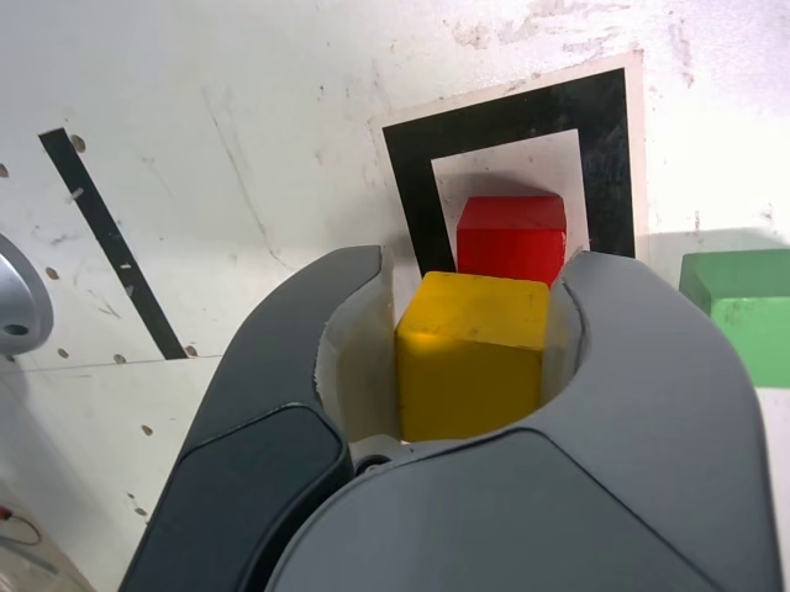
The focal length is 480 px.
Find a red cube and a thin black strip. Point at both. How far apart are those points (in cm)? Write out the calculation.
Red cube: at (511, 238), depth: about 17.9 cm
Thin black strip: at (109, 241), depth: about 28.5 cm
Offset in the image plane: about 21.3 cm
Depth offset = 28.5 - 17.9 = 10.6 cm
Distance = sqrt(offset in the image plane^2 + depth offset^2) = sqrt(21.3^2 + 10.6^2) = 23.8 cm
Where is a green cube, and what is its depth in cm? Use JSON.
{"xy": [743, 301], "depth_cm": 17.1}
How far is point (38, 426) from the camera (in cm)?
40.7
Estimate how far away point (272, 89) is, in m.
0.215
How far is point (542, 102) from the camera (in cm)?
19.1
